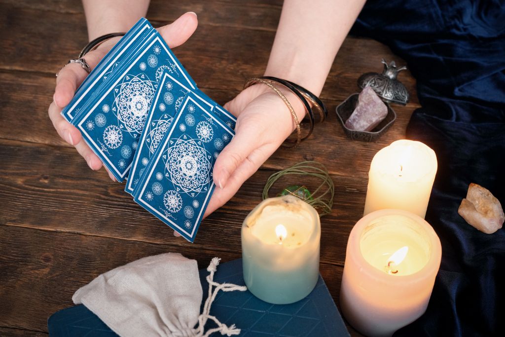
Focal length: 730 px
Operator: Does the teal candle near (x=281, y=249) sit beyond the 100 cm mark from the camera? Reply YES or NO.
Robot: NO.
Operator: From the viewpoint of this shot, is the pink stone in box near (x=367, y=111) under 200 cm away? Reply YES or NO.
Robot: YES.
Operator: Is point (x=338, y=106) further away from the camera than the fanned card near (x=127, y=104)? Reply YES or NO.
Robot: YES.
